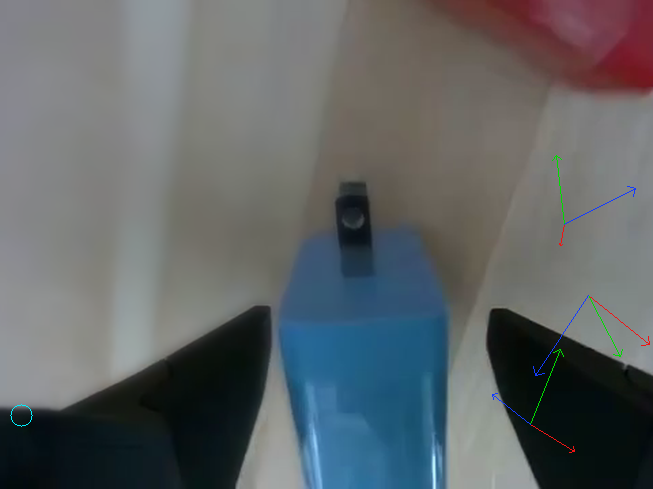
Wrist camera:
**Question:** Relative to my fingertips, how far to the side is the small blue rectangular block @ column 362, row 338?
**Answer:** 0.2 inches left

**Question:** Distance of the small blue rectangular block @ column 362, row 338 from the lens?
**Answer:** roughly 2.9 inches

